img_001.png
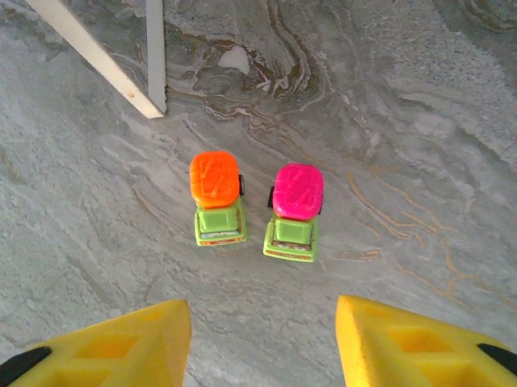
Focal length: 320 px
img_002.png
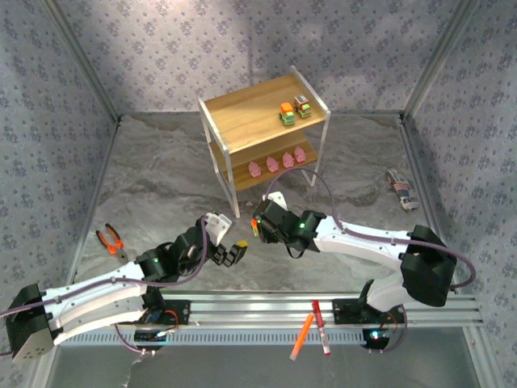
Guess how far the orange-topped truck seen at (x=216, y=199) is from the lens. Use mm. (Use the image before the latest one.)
161 mm
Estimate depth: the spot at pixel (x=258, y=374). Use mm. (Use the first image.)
180 mm
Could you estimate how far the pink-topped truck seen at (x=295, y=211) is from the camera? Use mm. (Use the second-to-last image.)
159 mm
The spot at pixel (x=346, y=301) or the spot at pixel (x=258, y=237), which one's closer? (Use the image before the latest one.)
the spot at pixel (x=346, y=301)
